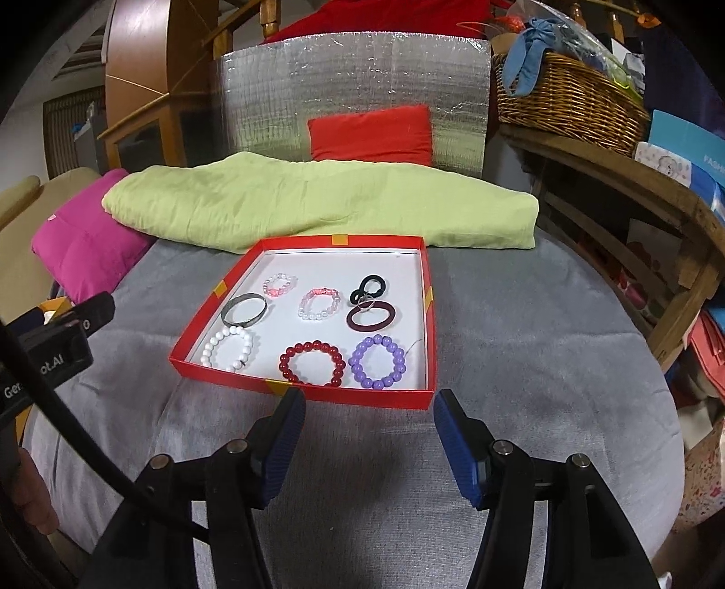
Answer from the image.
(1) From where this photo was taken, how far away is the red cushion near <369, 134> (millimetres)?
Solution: 745 millimetres.
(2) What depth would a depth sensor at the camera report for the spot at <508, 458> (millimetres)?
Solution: 68 millimetres.
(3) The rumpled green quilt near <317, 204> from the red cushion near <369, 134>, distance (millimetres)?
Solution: 514 millimetres.
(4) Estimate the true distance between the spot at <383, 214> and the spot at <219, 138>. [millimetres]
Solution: 873 millimetres.
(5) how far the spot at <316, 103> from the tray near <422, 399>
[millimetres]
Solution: 984 millimetres.
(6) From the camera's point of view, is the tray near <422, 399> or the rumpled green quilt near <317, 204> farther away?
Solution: The rumpled green quilt.
